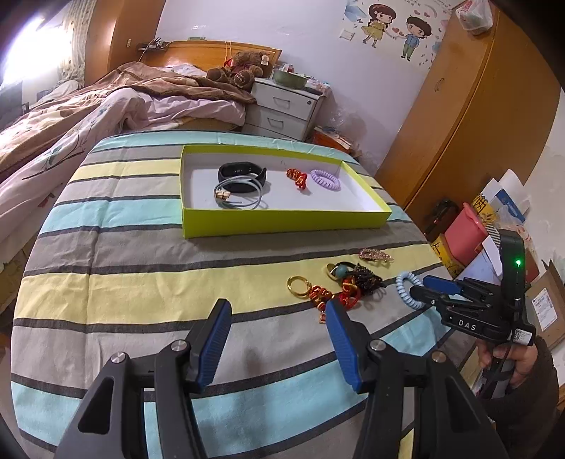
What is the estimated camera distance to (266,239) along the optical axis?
0.735 feet

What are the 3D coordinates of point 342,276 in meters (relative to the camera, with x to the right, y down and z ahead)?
(0.061, 0.029, 0.204)

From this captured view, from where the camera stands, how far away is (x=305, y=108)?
3.416 feet

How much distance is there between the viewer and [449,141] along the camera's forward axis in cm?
63.8

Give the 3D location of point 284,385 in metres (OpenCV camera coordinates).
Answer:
(0.003, 0.098, 0.132)

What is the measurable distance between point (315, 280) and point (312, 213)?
7.0 centimetres

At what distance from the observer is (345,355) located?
0.079 metres

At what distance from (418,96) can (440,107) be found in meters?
0.518

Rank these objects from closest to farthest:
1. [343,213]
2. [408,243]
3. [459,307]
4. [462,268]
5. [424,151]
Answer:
[459,307] < [343,213] < [408,243] < [462,268] < [424,151]

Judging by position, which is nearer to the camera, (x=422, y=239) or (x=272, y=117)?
(x=422, y=239)

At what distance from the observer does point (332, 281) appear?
21.3cm

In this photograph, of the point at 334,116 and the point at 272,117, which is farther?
the point at 334,116

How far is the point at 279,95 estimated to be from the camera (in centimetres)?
101.7

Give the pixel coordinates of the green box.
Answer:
(283, 221)

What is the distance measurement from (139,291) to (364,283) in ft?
0.664

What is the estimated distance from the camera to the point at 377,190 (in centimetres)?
41.1

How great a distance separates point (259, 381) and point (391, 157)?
1.639 metres

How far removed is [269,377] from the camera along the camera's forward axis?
0.133 metres
